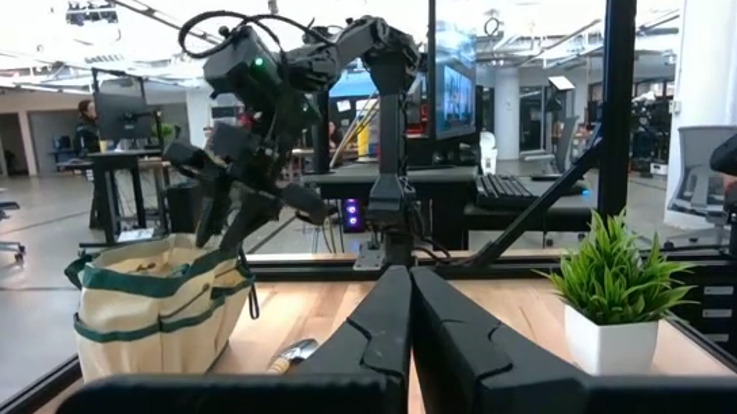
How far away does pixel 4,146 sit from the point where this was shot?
approximately 4.90 meters
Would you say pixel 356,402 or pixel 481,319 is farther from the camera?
pixel 481,319
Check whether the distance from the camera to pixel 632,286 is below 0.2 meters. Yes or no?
no
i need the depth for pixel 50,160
approximately 5.04 meters
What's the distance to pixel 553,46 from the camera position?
approximately 4.26 meters
